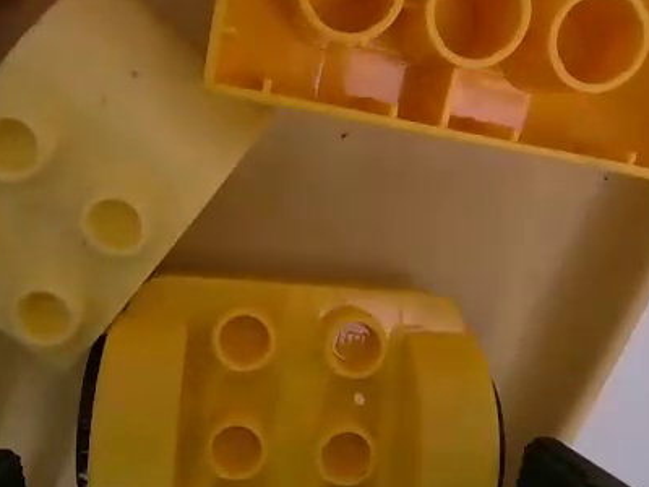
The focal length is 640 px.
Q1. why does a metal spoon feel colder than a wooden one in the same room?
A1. metal conducts heat away from your hand faster than wood does, so it feels colder even at the same temperature.

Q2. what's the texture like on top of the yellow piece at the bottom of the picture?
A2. it has round, hollow studs sticking up from a smooth, shiny surface.

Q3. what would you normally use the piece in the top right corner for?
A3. it's a toy building brick, used for snapping together with others to build things.

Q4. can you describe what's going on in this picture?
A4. it's a close-up of a few yellowish plastic toy building pieces in a pale tray or box. one is at the bottom with black parts at its sides, a paler one is on the left, and another at the top right shows its hollow side. dark bits, probably gripper tips, poke in at the bottom corners.

